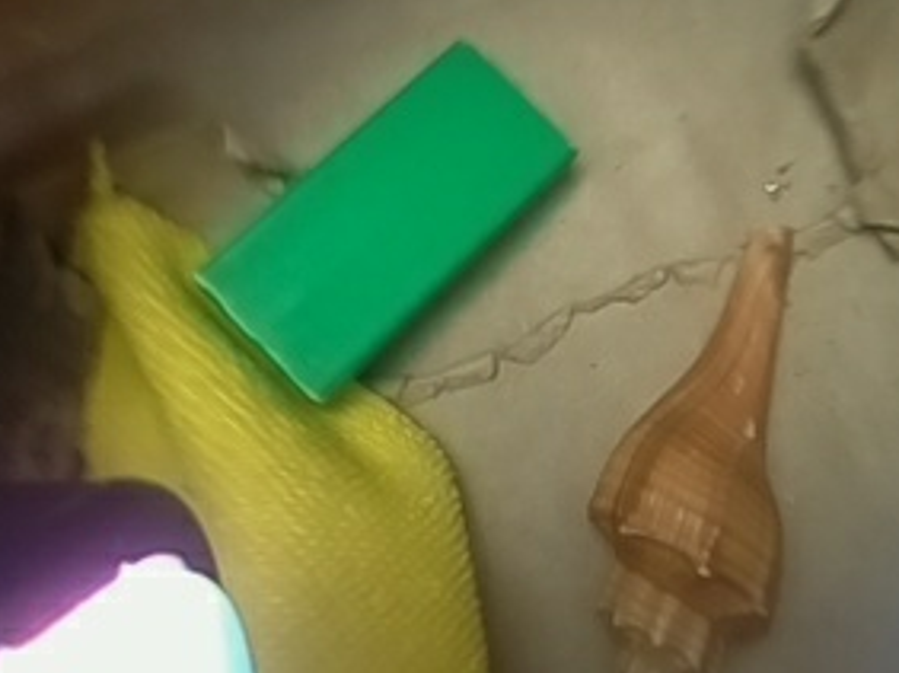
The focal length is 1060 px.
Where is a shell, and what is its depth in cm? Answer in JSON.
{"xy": [687, 511], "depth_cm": 16.2}
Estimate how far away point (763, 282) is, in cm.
19.0
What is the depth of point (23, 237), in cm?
17.2
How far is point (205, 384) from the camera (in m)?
0.161
